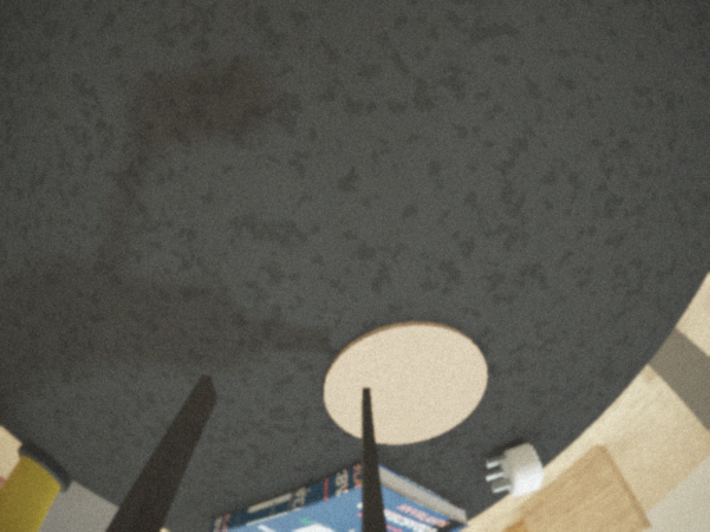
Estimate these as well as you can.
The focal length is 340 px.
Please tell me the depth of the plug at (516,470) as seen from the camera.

19.9 cm

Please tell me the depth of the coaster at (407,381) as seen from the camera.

18.6 cm

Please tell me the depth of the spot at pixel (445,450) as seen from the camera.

22.1 cm

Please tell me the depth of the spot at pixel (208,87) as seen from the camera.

12.7 cm

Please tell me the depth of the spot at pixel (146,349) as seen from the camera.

18.1 cm

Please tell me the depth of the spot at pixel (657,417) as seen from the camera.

121.3 cm

